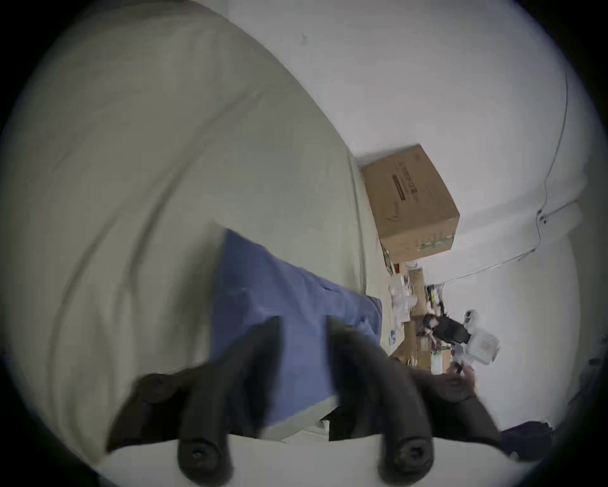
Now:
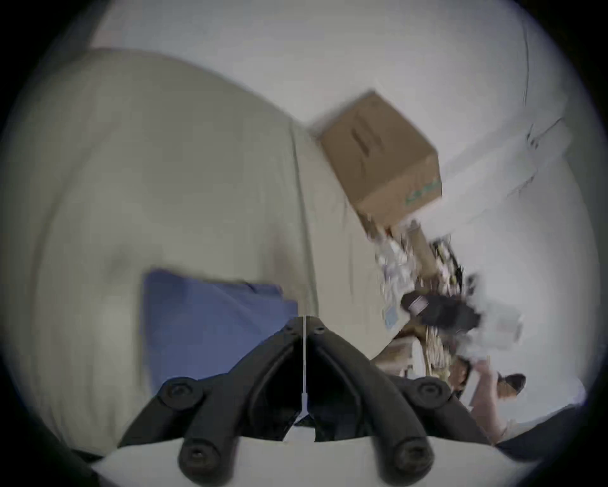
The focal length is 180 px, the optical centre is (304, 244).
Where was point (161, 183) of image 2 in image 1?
[294, 185]
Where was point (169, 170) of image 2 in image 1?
[297, 175]
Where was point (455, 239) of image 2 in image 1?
[448, 289]
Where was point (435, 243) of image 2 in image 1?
[429, 289]
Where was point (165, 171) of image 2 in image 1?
[295, 175]
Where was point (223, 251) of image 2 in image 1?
[328, 257]
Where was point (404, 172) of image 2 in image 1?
[429, 224]
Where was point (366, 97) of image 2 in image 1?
[411, 149]
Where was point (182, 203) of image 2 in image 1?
[307, 209]
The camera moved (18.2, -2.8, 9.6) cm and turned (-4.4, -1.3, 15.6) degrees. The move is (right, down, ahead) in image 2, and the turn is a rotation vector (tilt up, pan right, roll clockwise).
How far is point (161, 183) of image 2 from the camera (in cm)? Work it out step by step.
Match in image 1: (294, 185)
Lens distortion: too large to triangulate
Estimated depth ≈ 21.5 cm
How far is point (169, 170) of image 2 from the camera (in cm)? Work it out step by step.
Match in image 1: (297, 175)
Lens distortion: too large to triangulate
Estimated depth ≈ 23.2 cm
